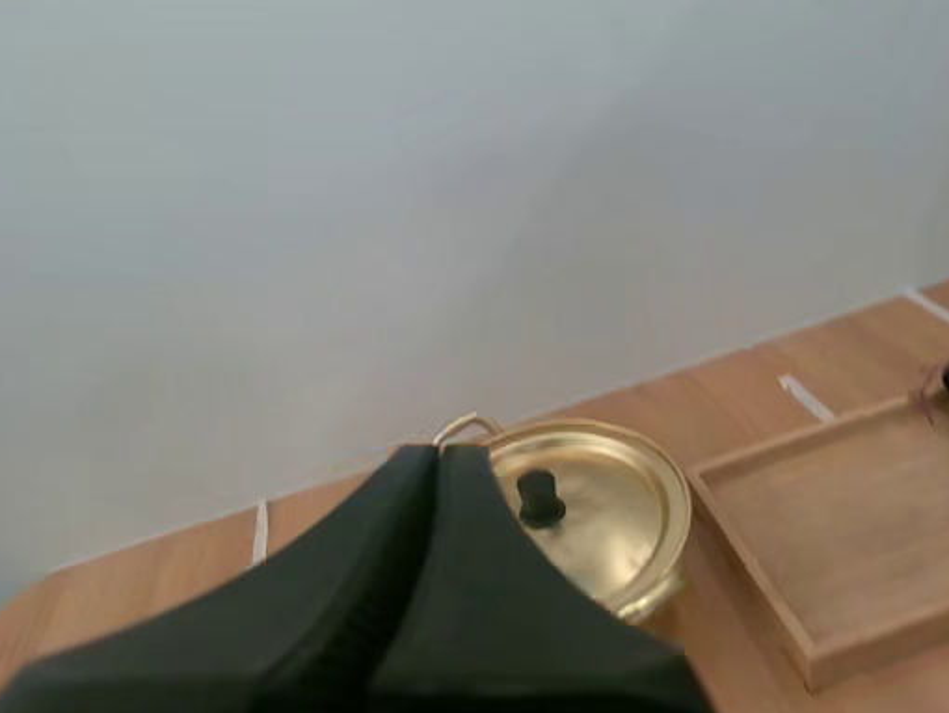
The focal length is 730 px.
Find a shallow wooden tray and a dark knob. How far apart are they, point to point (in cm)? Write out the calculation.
Shallow wooden tray: pixel (871, 525), depth ≈ 44.5 cm
Dark knob: pixel (540, 511), depth ≈ 41.1 cm
Offset across the image ≈ 20.7 cm
Depth offset = 44.5 - 41.1 = 3.4 cm
Total distance = √(offset across the image² + depth offset²) = √(20.7² + 3.4²) = 21.0 cm
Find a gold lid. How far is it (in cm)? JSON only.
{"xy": [614, 520], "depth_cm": 41.1}
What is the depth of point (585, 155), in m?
0.551
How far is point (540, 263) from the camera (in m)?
0.581
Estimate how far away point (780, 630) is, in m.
0.389
